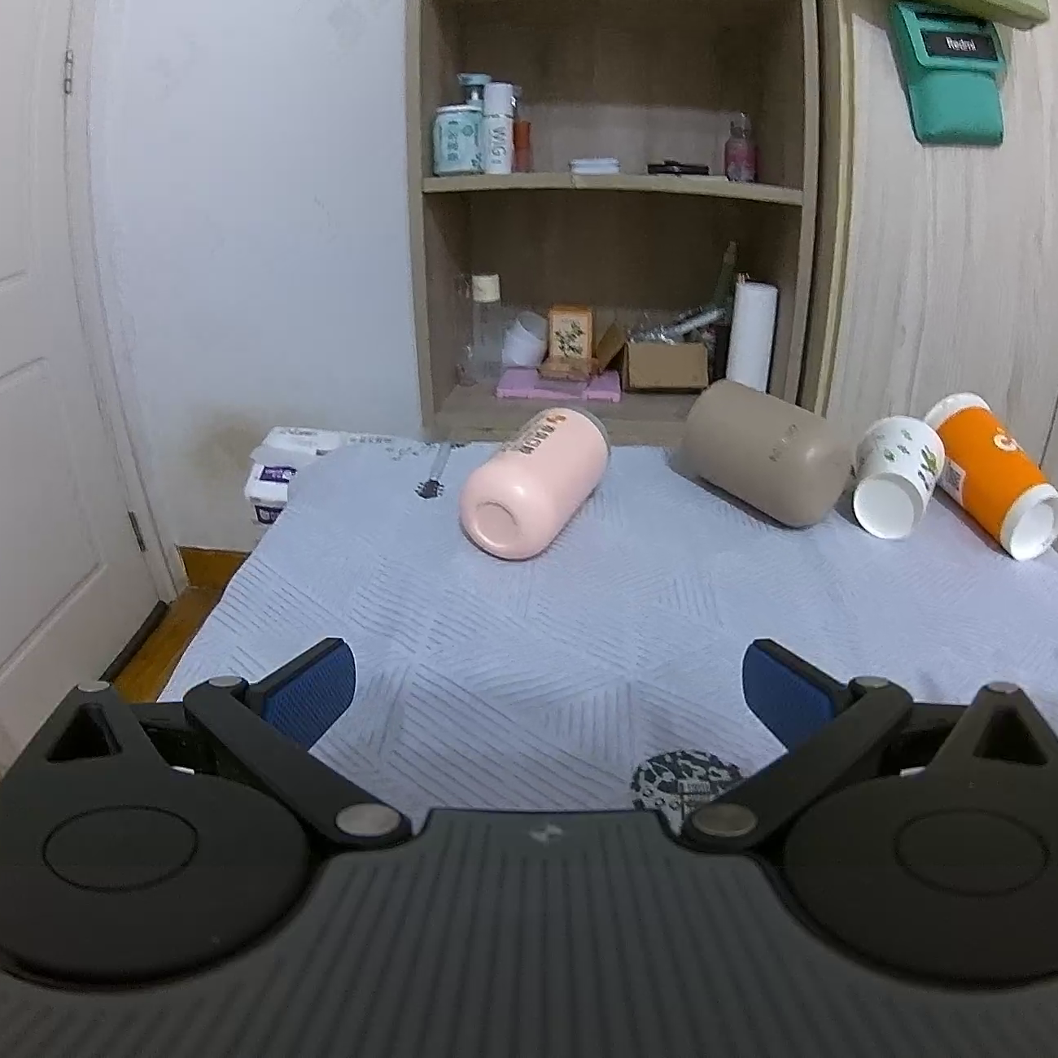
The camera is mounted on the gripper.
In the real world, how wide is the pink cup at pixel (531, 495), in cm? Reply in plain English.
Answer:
The width across the pink cup at pixel (531, 495) works out to 5.9 centimeters.
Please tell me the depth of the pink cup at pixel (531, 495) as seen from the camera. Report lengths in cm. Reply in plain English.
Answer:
From where the picture was taken, the pink cup at pixel (531, 495) is about 32.8 centimeters away.
